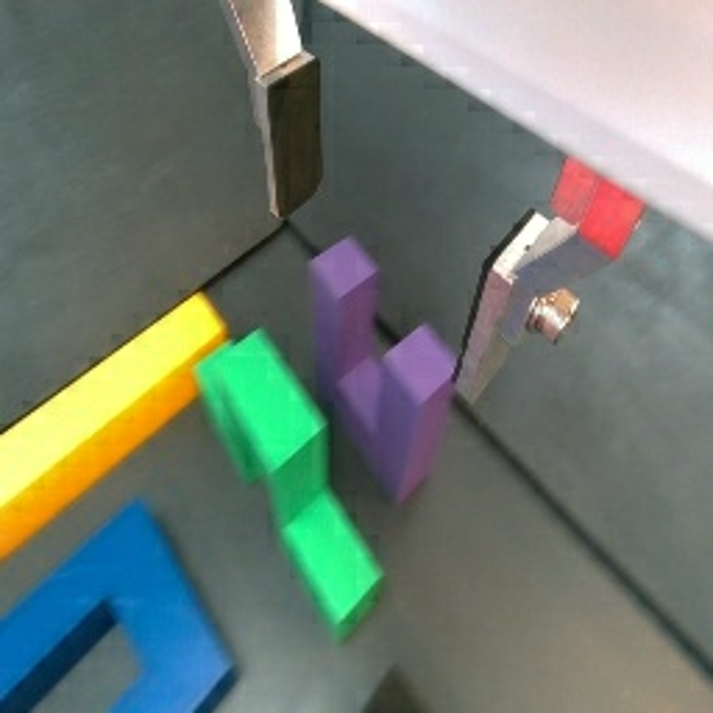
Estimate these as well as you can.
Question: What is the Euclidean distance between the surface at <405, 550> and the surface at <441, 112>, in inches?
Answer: approx. 10.1 inches

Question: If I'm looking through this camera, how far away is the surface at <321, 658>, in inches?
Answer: approx. 10.2 inches

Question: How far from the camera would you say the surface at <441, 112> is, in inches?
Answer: approx. 13.8 inches

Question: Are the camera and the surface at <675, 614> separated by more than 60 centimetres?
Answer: no

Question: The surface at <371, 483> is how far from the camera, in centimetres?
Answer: approx. 31.4 centimetres

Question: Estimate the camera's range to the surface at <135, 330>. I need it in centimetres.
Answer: approx. 35.8 centimetres

